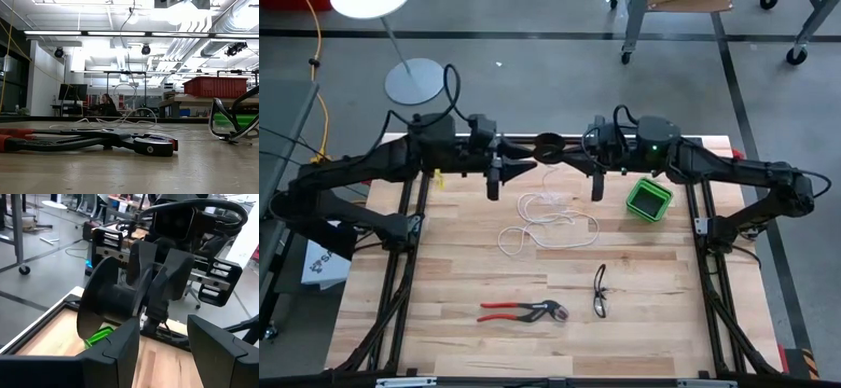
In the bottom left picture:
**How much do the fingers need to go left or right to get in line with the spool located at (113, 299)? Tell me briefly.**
Best guess: 3.5 centimetres to the left.

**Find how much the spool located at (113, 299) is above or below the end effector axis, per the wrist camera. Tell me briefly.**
Move 0.5 centimetres up.

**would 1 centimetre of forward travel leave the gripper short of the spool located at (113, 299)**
Yes.

